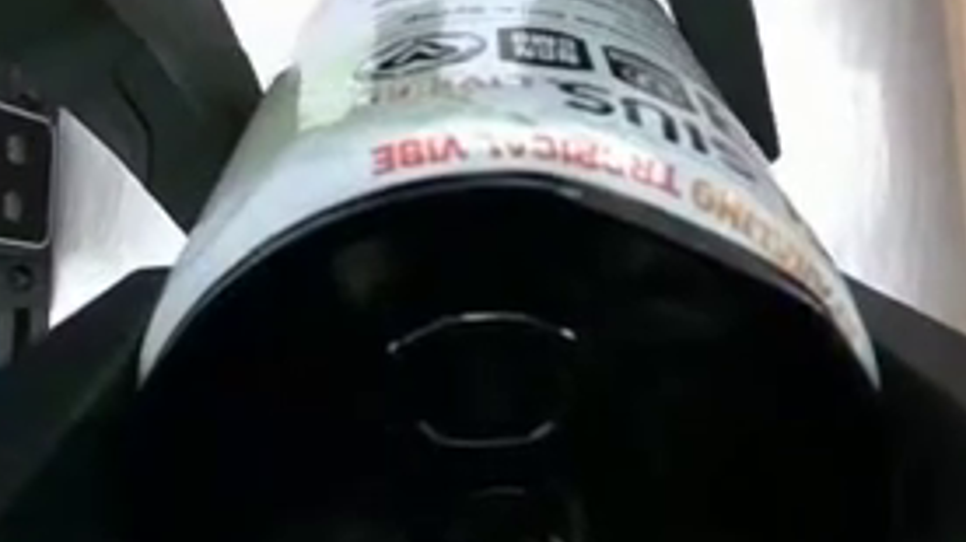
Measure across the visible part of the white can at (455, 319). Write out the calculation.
Real size ≈ 5.1 cm
Edges: (157, 316), (860, 325)
Size in the image = √((860 − 157)² + (325 − 316)²) = 703 px
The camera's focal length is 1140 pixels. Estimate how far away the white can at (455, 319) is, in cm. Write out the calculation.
Distance = focal length × real size / size in the image = 1140 × 5.1 / 703 = 8.3 cm
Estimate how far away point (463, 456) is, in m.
0.084
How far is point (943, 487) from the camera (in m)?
0.090
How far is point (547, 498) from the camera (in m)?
0.084
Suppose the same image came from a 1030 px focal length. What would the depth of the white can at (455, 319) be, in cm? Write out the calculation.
Distance = focal length × real size / size in the image = 1030 × 5.1 / 703 = 7.5 cm
